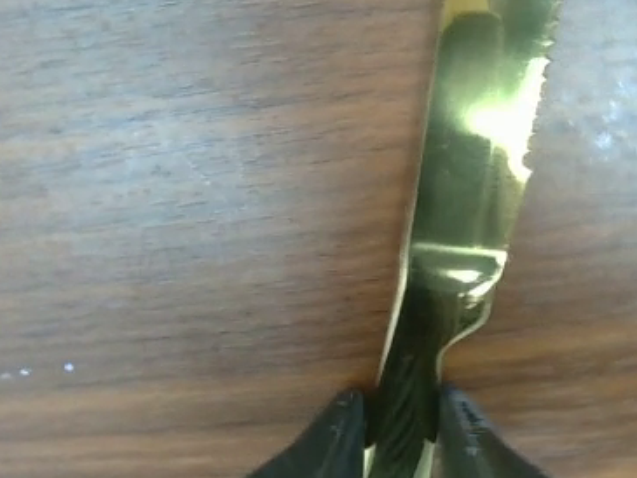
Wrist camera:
I want to know how far the point at column 557, row 117 is from the camera. (in cm) A rough figure will do. Just the number.
12
How far from the camera would you say the point at column 609, row 297 is (cm)? A rough figure will do. Just the number.
13
what depth is the gold knife @ column 480, row 119 at
(in cm) A rough figure will do. Just the number.
12
Compare the point at column 534, row 203 with the point at column 49, row 332: which one is closer to the camera?
point at column 534, row 203
Report the depth value at the point at column 438, row 339. (in cm) A rough figure will do. Just the number.
14
Give the depth of the point at column 344, row 170 relative to the camera. (in cm) A rough figure will do. Just the number.
13
Q: distance between the gold knife @ column 480, row 119 and the point at column 534, row 203 (cm)? A rough figure will do. Just the number.
2
